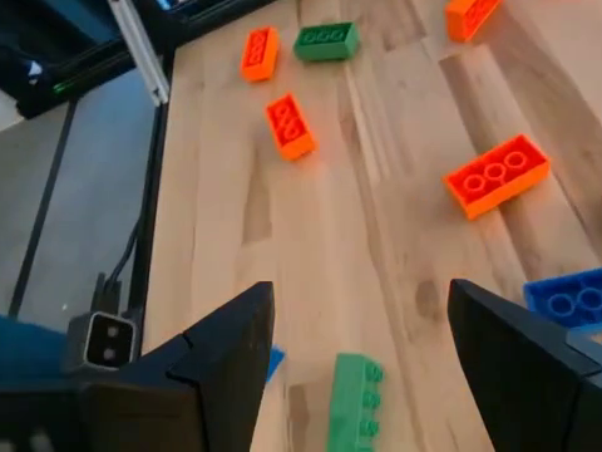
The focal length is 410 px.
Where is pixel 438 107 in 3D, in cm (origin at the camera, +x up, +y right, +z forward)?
(10.5, 12.2, 35.2)

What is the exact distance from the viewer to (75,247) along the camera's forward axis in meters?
1.948

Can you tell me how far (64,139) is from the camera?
2479 mm

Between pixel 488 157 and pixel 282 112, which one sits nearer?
pixel 488 157

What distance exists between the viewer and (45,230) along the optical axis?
6.954ft

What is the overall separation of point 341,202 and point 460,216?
99 millimetres

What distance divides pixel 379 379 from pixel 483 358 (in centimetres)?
19.1

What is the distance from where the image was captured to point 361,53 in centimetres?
42.8

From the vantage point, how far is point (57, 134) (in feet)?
8.415

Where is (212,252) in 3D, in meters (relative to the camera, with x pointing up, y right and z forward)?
(-0.025, -0.080, 0.380)

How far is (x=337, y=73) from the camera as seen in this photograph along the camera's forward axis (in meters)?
0.429

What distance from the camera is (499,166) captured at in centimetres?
27.8

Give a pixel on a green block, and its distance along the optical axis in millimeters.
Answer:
(353, 401), 243 millimeters

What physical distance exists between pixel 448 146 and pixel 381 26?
18.6cm

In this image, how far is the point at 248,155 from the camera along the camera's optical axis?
42.3 cm

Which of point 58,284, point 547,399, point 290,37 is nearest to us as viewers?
point 547,399

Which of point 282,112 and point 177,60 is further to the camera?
point 177,60

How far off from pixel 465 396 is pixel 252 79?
15.67 inches
